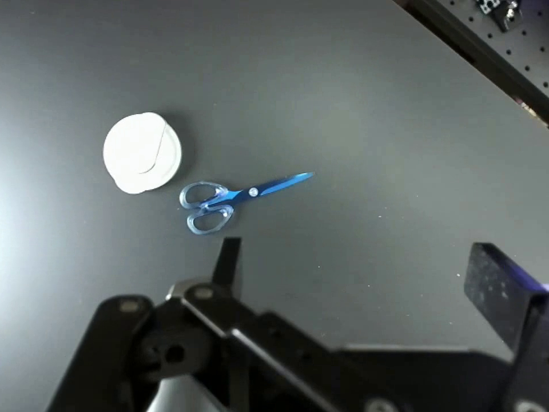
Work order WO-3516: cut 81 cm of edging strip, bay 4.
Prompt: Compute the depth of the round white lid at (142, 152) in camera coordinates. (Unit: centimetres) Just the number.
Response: 48.1

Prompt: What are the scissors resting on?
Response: The scissors are lying on a grey tabletop.

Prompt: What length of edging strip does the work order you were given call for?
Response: The work order calls for 81 cm of edging strip.

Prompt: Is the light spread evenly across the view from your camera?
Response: No, there is a brighter glare on the left side, while the rest of the surface looks darker.

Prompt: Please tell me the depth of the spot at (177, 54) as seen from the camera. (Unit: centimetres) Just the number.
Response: 49.5

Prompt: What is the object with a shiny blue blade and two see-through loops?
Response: A pair of scissors

